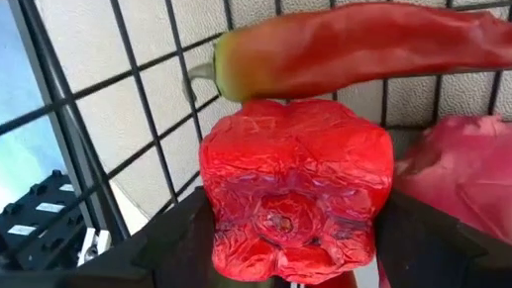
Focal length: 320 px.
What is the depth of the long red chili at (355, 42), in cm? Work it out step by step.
Actual span ≈ 3.1 cm
Edges: (349, 3), (361, 81)
Span in pixels = √((361 - 349)² + (81 - 3)²) = 79 px
Depth = focal length · actual span / span in pixels = 320 · 3.1 / 79 = 12.6 cm
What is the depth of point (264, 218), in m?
0.09
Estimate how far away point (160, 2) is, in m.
0.16
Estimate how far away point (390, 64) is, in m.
0.13
